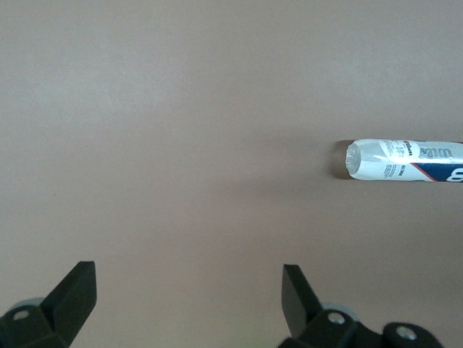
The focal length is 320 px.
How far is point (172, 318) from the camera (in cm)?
66.4
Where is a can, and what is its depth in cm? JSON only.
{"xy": [407, 161], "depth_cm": 54.4}
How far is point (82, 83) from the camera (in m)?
0.582
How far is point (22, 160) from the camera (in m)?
0.603
